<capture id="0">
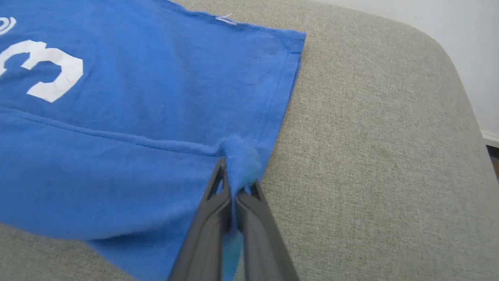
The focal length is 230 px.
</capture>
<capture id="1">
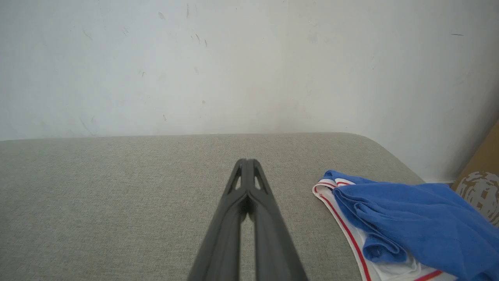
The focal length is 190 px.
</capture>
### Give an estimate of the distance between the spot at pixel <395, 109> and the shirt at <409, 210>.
I'd say 48.2 cm.

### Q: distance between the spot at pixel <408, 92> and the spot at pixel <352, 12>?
My estimate is 28.7 cm.

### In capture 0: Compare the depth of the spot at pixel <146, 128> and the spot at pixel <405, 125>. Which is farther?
The spot at pixel <405, 125> is further away.

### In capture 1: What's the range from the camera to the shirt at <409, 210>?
Close to 19.9 cm.

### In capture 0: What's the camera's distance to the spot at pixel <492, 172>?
Depth: 22.6 cm.

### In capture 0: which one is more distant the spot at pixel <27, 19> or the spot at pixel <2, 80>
It would be the spot at pixel <27, 19>.

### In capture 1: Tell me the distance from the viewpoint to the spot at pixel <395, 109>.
The spot at pixel <395, 109> sits about 56.4 cm away.

